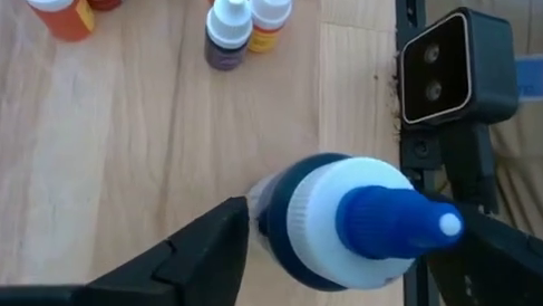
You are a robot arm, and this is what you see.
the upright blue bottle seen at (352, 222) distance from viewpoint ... 0.07m.
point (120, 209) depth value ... 0.15m.
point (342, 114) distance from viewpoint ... 0.18m.
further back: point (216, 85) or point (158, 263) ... Point (216, 85).
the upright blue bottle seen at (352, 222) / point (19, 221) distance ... 0.14m.
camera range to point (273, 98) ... 0.17m.
